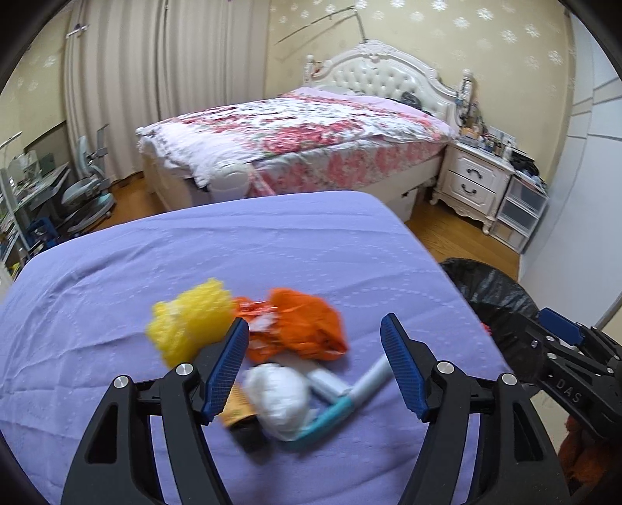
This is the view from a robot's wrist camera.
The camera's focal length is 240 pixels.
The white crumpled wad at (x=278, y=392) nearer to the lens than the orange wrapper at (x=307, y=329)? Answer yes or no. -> Yes.
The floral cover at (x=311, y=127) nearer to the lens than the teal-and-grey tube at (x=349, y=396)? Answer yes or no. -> No.
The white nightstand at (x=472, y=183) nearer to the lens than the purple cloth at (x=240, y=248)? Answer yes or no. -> No.
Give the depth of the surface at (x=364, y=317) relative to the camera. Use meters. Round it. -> Estimated at 0.20 m.
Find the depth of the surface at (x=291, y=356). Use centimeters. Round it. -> The surface at (x=291, y=356) sits about 15 cm away.
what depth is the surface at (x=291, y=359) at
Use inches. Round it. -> Approximately 6 in.
